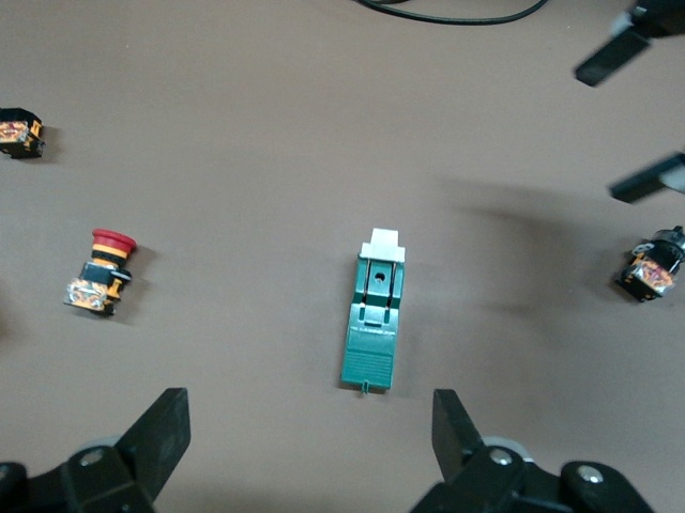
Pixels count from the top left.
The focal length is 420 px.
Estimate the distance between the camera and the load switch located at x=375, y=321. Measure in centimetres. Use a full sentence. The distance from the camera to the load switch located at x=375, y=321 is 36.4 centimetres.
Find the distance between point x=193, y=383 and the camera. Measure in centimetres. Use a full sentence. The depth of point x=193, y=383 is 37.7 centimetres.
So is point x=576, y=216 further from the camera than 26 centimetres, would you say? Yes.
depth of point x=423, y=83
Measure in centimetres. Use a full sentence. Point x=423, y=83 lies at roughly 48.0 centimetres from the camera.
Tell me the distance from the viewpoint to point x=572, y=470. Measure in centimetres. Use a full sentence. The z-distance from the camera to point x=572, y=470 is 9.9 centimetres.
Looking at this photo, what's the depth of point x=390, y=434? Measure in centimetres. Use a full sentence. The camera is separated from point x=390, y=434 by 36.6 centimetres.
